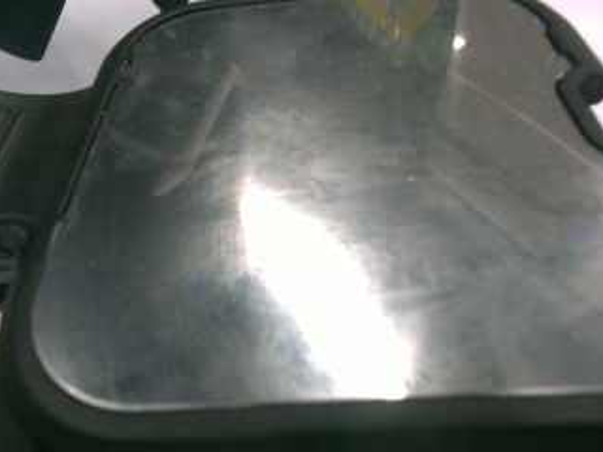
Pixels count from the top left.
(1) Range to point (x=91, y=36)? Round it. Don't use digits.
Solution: Twenty-three centimetres.
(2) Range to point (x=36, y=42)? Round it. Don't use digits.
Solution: Nine centimetres.
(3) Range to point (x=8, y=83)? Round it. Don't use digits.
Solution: Twenty-one centimetres.
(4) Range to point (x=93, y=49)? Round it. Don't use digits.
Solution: Twenty-two centimetres.
